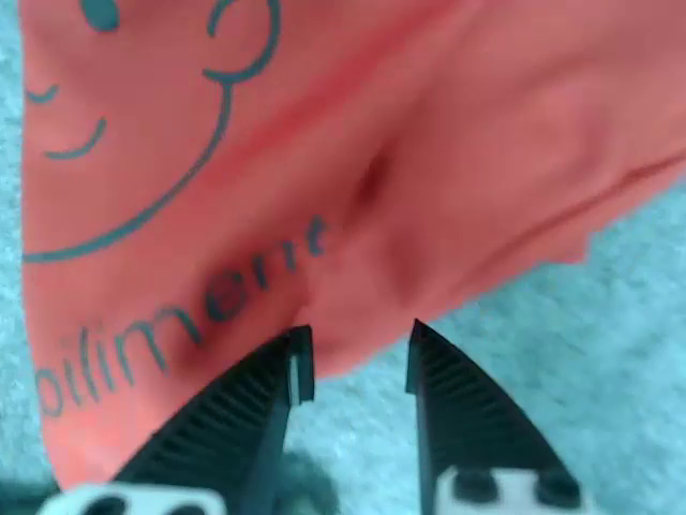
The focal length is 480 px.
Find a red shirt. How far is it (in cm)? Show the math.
Position in the image: (322, 162)
Edges: (23, 244), (585, 244)
Apparent span = 585 − 23 = 562 px
Real span ≈ 16.8 cm
Distance from the camera = focal length × real span ÷ apparent span = 480 × 16.8 ÷ 562 = 14.3 cm
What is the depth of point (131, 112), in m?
0.128
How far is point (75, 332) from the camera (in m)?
0.149
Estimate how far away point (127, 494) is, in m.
0.073
